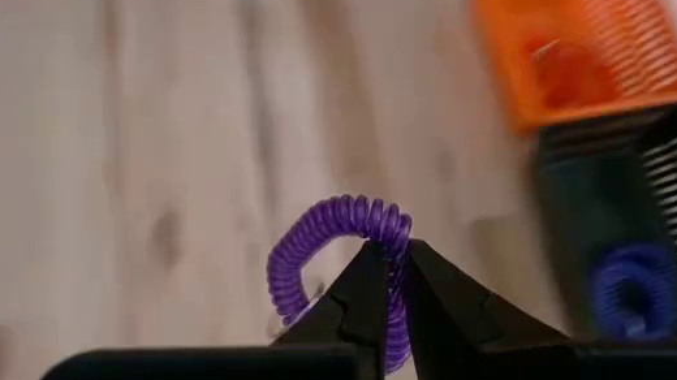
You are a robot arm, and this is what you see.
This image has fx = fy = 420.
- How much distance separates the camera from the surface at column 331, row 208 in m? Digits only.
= 0.108
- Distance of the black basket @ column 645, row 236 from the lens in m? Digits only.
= 0.273
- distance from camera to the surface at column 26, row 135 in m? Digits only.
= 0.297
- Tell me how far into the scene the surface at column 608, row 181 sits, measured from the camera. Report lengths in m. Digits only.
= 0.283
